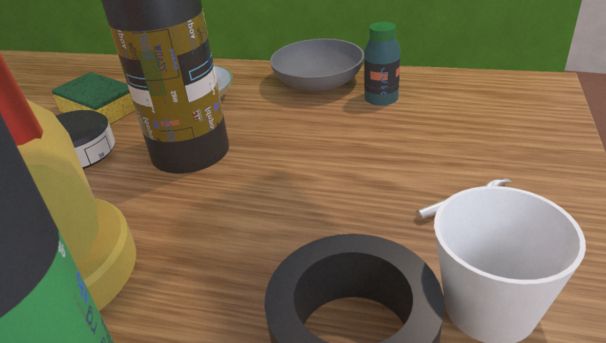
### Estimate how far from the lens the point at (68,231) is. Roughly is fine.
The camera is 34 cm from the point at (68,231).

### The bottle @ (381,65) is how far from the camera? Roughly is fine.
Maybe 58 cm.

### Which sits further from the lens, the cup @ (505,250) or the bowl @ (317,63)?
The bowl lies farther out.

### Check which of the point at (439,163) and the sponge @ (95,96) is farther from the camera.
Probably the sponge @ (95,96).

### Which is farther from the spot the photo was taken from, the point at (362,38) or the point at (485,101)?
the point at (362,38)

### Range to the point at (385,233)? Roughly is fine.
Close to 43 cm.

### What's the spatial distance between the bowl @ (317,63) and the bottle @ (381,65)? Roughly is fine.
15 cm or so.

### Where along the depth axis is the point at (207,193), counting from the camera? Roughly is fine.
The depth is 50 cm.

